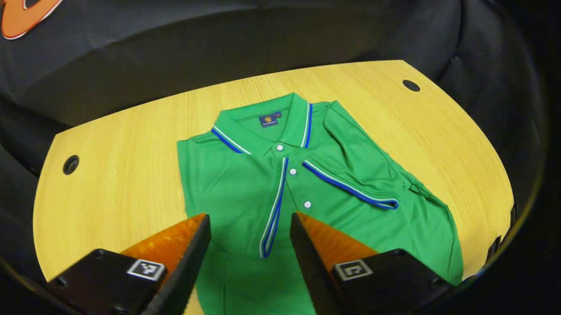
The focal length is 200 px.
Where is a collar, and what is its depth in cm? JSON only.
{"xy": [247, 143], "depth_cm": 29.5}
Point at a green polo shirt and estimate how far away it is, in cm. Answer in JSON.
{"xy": [285, 159], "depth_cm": 27.0}
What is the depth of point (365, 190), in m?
0.218
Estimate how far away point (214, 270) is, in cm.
17.6
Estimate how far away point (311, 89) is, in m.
0.385
